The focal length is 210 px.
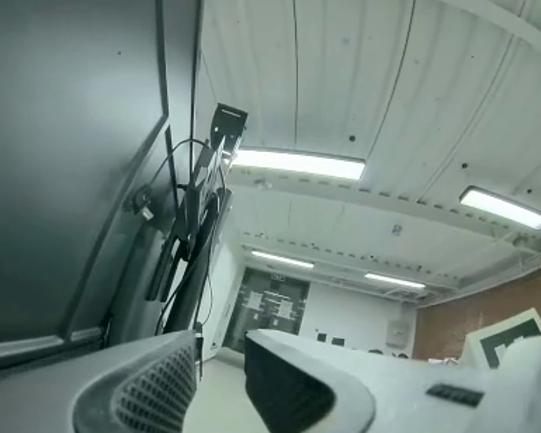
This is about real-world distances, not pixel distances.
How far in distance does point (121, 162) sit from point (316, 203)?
2832 millimetres

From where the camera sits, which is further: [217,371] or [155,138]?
[217,371]

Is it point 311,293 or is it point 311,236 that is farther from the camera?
point 311,293

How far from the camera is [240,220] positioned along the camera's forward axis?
3884 millimetres

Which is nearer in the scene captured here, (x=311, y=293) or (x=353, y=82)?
(x=353, y=82)

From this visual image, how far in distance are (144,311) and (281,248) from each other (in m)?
4.029

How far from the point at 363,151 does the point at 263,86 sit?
107.8 cm

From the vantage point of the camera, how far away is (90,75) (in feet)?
0.380

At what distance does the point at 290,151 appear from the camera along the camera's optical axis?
1.675 m

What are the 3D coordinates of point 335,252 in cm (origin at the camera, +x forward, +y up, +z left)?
(416.4, -68.2, -126.9)

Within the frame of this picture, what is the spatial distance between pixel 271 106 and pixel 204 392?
354.9 centimetres

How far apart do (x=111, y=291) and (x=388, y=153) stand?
228.4 cm

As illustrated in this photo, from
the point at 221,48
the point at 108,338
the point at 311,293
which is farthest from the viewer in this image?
the point at 311,293

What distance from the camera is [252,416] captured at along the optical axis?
203.0cm

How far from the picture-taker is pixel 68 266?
14.2cm

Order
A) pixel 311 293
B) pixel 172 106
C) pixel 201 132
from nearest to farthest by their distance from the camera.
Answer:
pixel 172 106
pixel 201 132
pixel 311 293

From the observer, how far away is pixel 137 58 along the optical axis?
16.5 centimetres

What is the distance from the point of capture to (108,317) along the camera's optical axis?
241 mm

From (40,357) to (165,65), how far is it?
345 mm

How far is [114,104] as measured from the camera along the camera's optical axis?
0.161m

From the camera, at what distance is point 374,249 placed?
3663 millimetres

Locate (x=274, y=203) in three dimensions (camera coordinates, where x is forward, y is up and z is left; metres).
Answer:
(3.149, 0.197, -0.064)

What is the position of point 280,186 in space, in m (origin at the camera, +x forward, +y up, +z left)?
(2.512, 0.353, -0.118)
